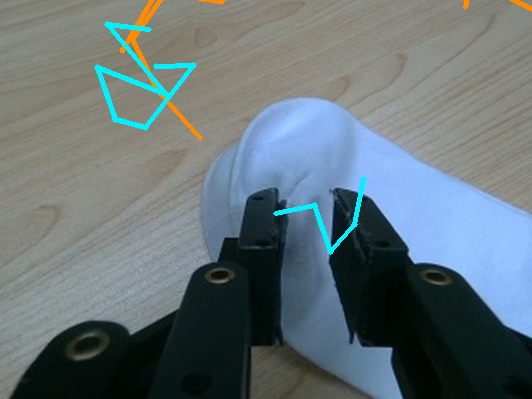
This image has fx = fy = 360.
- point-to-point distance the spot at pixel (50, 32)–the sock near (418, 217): 0.190 metres.
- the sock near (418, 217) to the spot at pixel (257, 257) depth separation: 0.056 metres.
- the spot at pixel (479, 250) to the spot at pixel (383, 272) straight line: 0.076 metres.
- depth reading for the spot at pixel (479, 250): 0.127 metres.
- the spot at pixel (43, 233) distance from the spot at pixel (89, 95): 0.066 metres.
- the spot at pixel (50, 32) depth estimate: 0.178 metres.
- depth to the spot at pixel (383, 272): 0.072 metres.
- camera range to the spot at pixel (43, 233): 0.131 metres.
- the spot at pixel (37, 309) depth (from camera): 0.118 metres.
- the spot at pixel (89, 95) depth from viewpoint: 0.161 metres.
